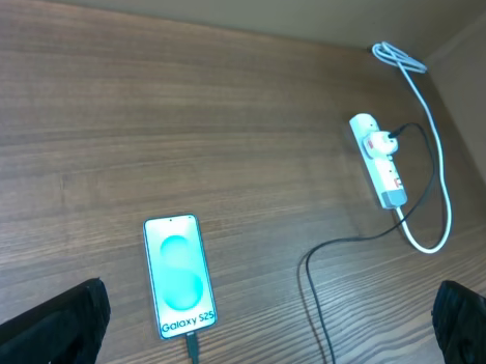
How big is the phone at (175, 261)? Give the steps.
True span ≈ 14.4 cm
Opposite edges: (167, 216), (188, 330)
Apparent span = sqrt((188 - 167)^2 + (330 - 216)^2) = 116 px
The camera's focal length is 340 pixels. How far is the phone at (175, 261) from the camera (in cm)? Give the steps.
Distance = focal length * true span / apparent span = 340 * 14.4 / 116 = 42.2 cm
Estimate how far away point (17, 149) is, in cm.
39.5
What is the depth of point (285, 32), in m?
0.718
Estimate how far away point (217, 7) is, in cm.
60.3
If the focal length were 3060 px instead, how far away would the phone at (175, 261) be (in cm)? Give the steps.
Distance = focal length * true span / apparent span = 3060 * 14.4 / 116 = 379.9 cm
